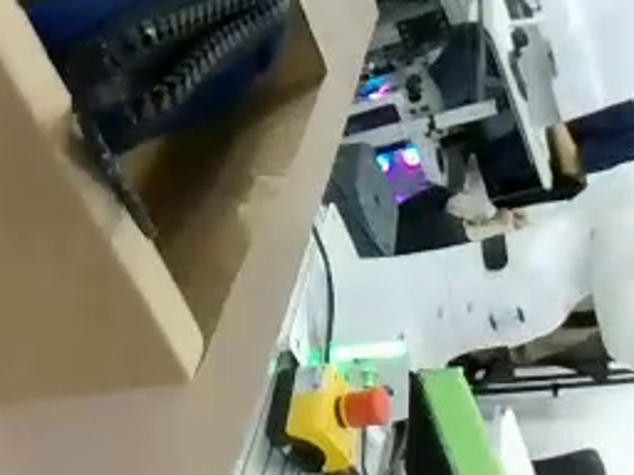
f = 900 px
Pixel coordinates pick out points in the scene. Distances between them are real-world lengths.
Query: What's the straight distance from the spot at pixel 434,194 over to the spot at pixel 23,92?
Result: Approx. 2.684 metres
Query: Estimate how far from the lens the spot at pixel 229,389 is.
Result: Approx. 0.483 metres
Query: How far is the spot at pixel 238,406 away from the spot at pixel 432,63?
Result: Approx. 2.334 metres
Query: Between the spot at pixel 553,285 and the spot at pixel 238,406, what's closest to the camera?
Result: The spot at pixel 238,406
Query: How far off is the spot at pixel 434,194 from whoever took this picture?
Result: Approx. 2.871 metres
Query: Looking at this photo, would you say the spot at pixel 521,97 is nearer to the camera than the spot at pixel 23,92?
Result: No
